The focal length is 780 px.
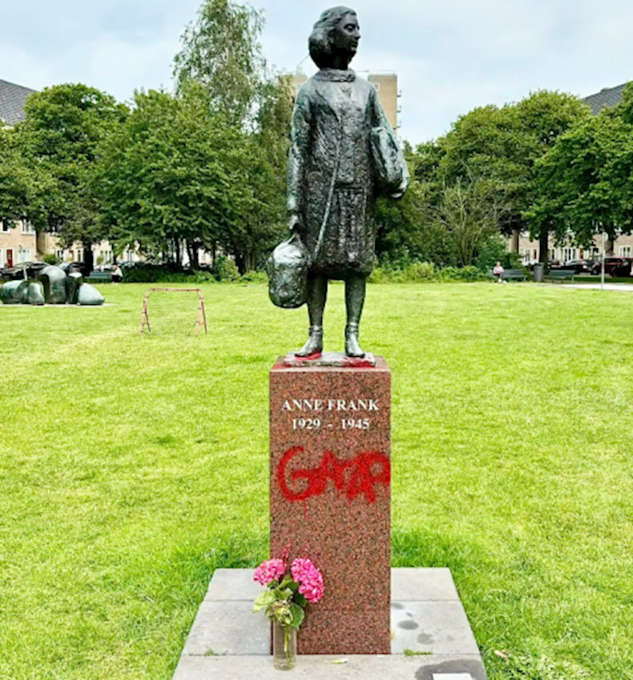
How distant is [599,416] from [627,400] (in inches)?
40.3

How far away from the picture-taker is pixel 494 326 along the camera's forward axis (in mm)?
17984

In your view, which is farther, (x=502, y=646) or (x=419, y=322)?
(x=419, y=322)

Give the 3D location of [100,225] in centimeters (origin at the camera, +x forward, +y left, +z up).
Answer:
(3922, 1088, 574)

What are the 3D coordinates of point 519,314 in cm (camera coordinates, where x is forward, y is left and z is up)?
(2073, -541, 67)

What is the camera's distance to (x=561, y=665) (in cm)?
412

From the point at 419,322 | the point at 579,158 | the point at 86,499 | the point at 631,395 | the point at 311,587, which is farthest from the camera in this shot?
the point at 579,158

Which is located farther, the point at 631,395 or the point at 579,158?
the point at 579,158

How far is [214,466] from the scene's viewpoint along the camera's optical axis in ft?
25.0

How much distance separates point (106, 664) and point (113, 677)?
14 centimetres

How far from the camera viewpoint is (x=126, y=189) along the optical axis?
1442 inches

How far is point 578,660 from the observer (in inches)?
166

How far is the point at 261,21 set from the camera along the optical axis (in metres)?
40.1

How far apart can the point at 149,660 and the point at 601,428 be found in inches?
244

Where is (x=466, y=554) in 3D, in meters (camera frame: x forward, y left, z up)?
(5.52, -1.06, -1.52)

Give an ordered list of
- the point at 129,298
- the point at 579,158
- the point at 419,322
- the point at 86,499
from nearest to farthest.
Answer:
the point at 86,499 < the point at 419,322 < the point at 129,298 < the point at 579,158

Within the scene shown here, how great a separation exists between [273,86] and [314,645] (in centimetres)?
3867

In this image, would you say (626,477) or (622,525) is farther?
(626,477)

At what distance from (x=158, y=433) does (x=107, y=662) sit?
4.69 meters

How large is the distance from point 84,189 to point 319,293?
136 ft

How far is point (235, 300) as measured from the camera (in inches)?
1043

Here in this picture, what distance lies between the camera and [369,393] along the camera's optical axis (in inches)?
161

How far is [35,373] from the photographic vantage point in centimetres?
1262
